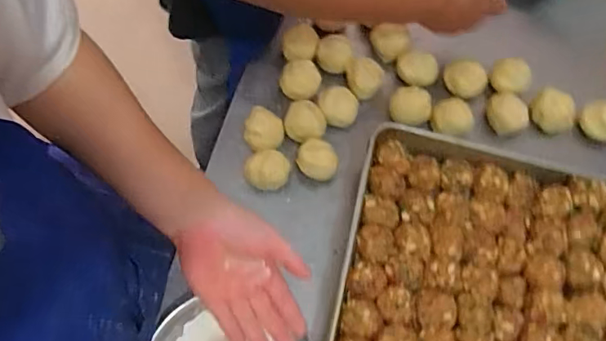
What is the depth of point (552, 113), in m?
0.68
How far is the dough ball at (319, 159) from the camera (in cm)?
66.6
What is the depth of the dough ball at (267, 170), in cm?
65.7
